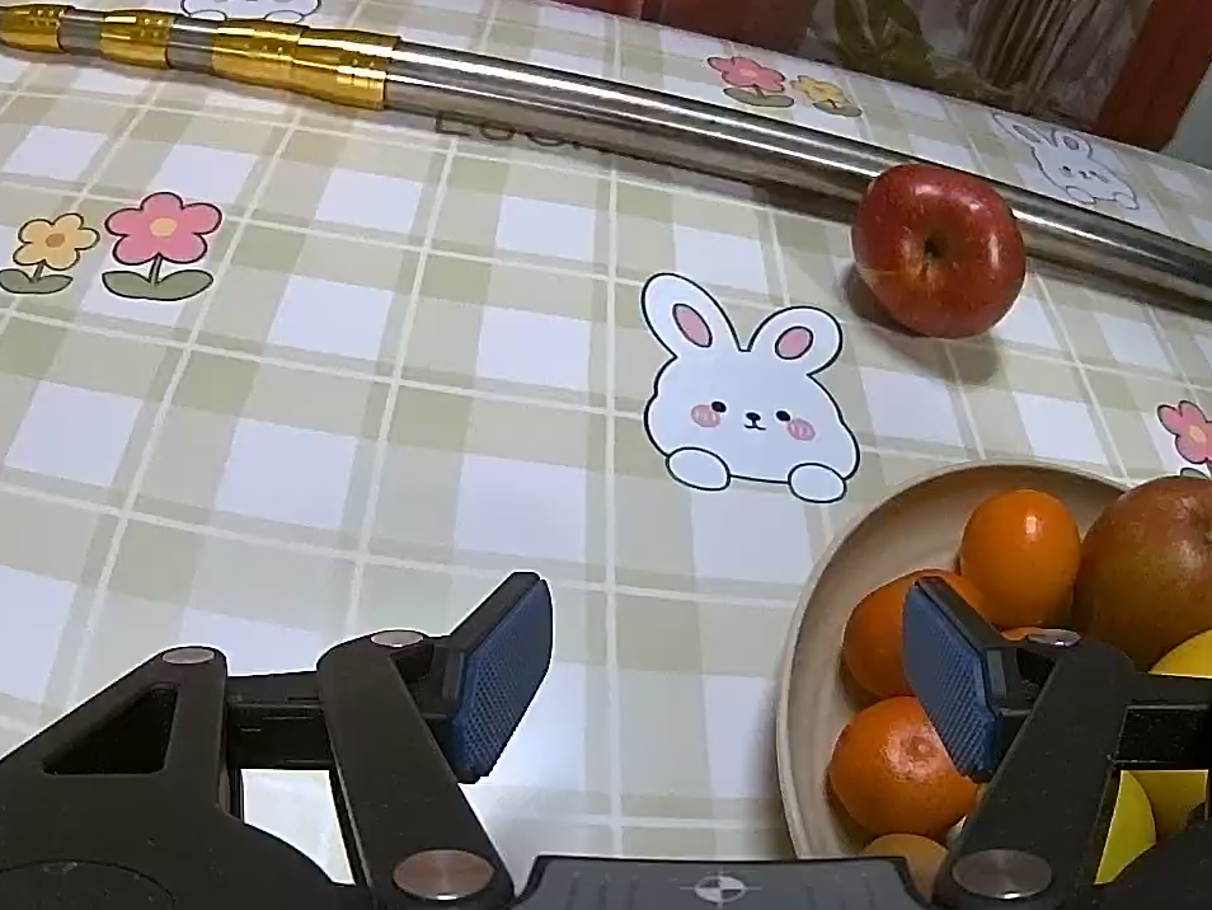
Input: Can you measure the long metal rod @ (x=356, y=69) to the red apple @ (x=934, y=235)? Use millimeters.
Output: About 231 mm.
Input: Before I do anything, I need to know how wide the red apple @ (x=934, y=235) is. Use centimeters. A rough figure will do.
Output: About 6 cm.
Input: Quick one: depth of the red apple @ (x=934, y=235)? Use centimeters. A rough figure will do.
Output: About 33 cm.
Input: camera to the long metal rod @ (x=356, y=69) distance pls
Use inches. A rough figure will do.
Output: About 13 in.
